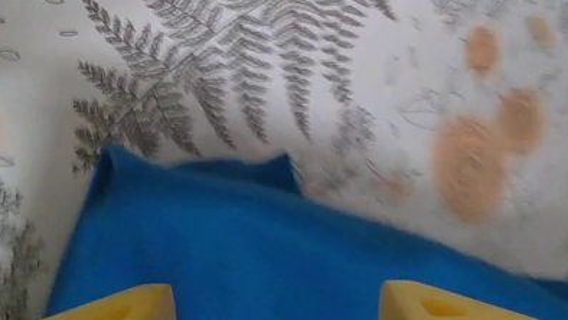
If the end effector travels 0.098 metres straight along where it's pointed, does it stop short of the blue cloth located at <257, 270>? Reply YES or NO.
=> NO
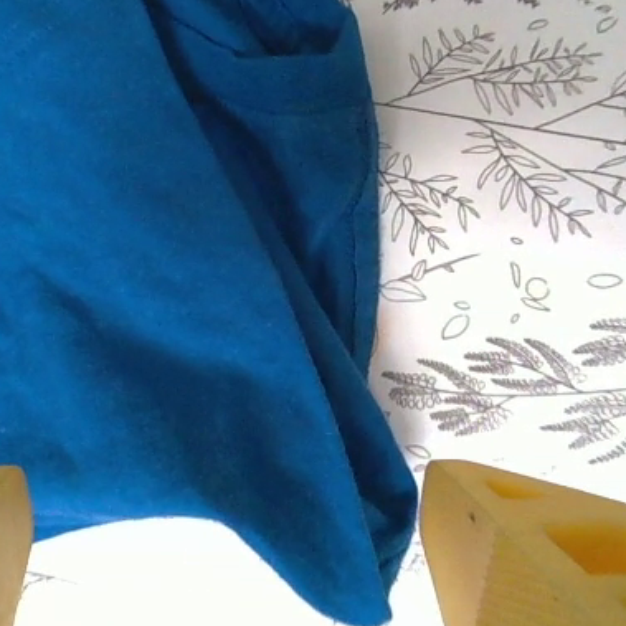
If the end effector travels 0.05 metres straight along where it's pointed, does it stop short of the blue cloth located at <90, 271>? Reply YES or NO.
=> YES
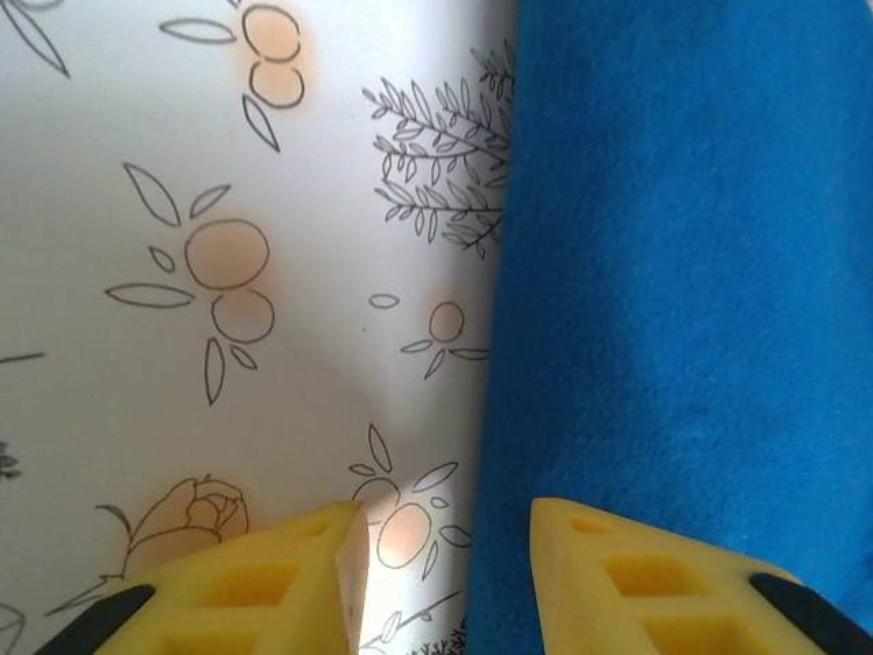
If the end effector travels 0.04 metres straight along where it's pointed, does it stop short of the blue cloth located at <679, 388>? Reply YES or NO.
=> NO
